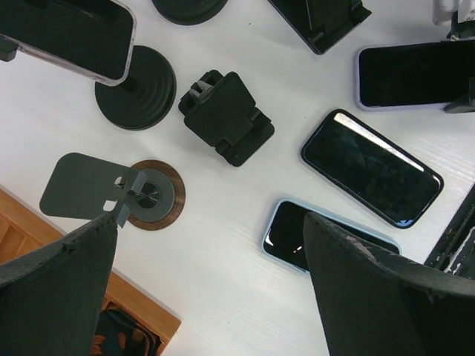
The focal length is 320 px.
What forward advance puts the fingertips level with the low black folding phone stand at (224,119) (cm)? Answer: 18.0 cm along the approach axis.
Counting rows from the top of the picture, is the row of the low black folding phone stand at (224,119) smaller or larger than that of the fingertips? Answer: The row number is smaller for the low black folding phone stand at (224,119).
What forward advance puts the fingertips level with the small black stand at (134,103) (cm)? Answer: 26.1 cm along the approach axis.
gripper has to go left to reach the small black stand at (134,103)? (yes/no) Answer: Yes.
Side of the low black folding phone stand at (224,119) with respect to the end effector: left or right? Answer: My answer: right.
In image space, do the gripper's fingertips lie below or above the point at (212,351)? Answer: The gripper's fingertips appear above the point at (212,351) in the photo.
